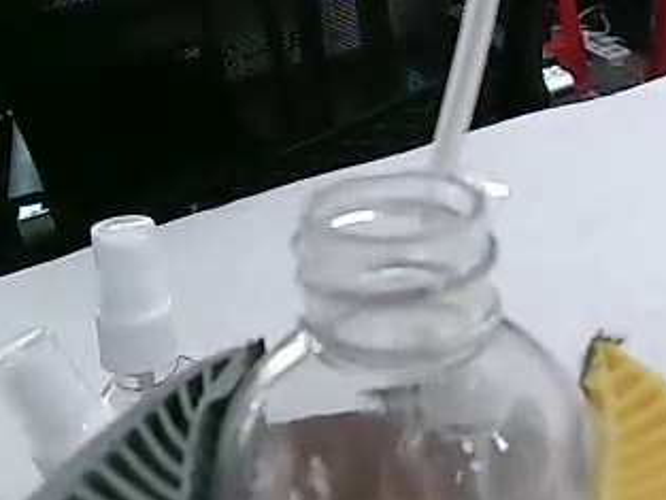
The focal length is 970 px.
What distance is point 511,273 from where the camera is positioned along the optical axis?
411mm

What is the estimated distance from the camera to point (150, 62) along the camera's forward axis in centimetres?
65.5

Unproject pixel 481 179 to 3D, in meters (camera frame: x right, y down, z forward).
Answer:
(0.072, -0.034, 0.460)

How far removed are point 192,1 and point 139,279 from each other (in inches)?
16.81

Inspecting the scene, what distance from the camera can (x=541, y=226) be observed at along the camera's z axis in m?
0.432

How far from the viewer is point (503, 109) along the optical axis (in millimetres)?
773

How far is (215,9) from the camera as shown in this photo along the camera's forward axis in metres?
0.641

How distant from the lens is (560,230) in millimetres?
428

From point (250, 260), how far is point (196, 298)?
0.101ft

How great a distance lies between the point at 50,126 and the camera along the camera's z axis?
2.184 feet

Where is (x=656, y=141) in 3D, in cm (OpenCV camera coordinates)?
(16.1, -5.4, 47.4)

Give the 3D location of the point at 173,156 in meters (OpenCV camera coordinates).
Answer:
(-0.116, -0.068, 0.702)

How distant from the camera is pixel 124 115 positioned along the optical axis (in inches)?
26.55

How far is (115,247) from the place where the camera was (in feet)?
0.795

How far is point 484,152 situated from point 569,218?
0.062 metres
